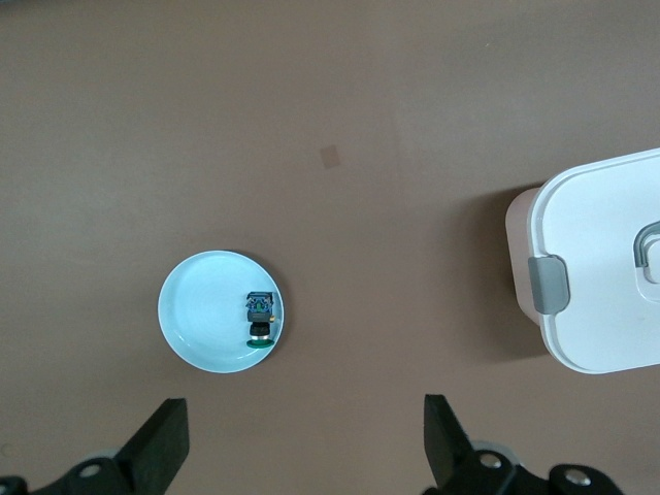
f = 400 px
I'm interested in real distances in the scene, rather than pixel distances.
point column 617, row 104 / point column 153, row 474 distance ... 68.1 cm
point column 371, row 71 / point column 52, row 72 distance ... 44.6 cm
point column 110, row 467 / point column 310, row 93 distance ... 53.0 cm
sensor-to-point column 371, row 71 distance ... 55.0 cm
